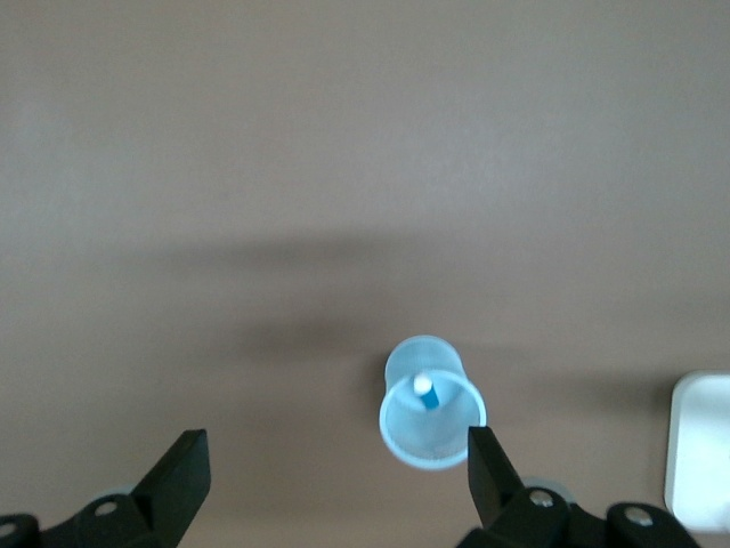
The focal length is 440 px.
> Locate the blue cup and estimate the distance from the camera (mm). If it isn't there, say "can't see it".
431,418, 450 mm
